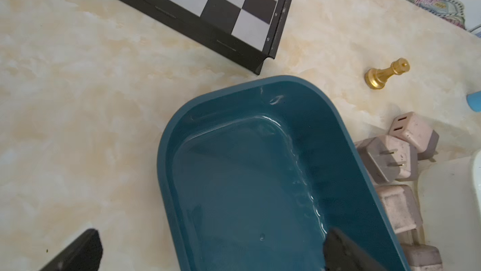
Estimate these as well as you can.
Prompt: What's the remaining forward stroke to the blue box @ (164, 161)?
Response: 62 millimetres

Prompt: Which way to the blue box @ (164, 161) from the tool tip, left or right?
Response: Left

